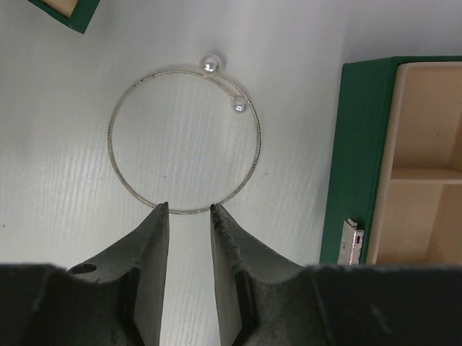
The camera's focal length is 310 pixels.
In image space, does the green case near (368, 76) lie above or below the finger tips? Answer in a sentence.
The green case near (368, 76) appears above the finger tips in the image.

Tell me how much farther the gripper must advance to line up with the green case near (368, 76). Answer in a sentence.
Depth-wise, along the approach, the green case near (368, 76) lies in front of the fingers by 77 mm.

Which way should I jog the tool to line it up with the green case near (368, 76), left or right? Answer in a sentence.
In this image, the green case near (368, 76) sits on the gripper's right.

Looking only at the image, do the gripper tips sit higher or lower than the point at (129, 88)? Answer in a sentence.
In the image, the gripper tips appear lower than the point at (129, 88).

